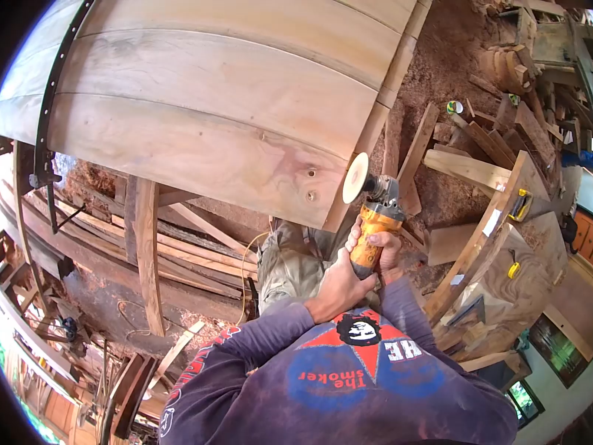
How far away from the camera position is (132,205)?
17.93 inches

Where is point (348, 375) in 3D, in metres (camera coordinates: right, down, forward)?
(0.059, 0.188, 0.228)

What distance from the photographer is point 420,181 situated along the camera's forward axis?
50.48 inches

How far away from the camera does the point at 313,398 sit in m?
0.196

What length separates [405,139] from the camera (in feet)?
4.005

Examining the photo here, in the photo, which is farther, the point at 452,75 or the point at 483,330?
the point at 452,75

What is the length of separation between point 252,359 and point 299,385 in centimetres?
16.9

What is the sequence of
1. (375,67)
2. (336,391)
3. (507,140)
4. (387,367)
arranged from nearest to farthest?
(336,391) < (387,367) < (375,67) < (507,140)

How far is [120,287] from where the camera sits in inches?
55.72

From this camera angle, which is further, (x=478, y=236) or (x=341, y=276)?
(x=478, y=236)

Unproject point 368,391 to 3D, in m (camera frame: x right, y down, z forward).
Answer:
(0.076, 0.191, 0.194)

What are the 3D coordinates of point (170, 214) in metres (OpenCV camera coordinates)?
(-0.724, -0.050, 1.155)

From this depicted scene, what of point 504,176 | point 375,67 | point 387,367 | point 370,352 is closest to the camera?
point 387,367

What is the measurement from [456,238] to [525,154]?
48.14 inches

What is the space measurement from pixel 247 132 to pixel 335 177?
18.7 cm

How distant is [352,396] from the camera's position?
19.0 cm

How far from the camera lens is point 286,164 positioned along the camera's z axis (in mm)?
410

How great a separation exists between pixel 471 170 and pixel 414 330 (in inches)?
35.42

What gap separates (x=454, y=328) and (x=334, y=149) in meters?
0.899

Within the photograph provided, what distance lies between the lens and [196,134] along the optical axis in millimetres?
367

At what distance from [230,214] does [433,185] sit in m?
1.295

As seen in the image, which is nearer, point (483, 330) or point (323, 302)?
point (323, 302)

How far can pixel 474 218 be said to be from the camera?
1.520 metres
